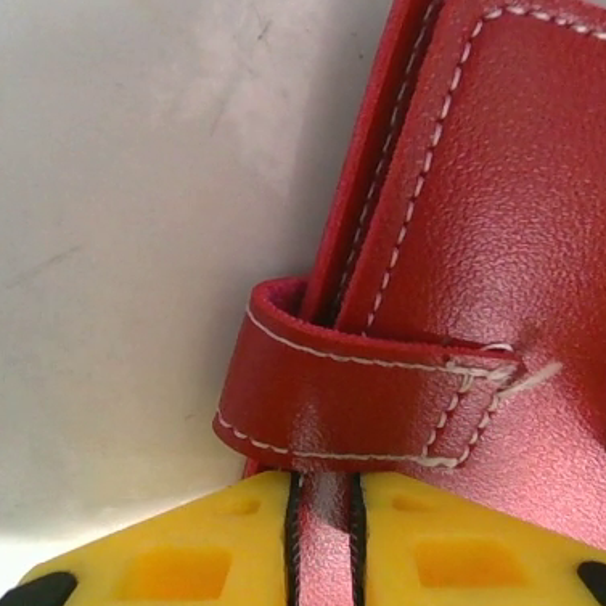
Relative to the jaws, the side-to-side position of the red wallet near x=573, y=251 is 3.0 cm to the right.
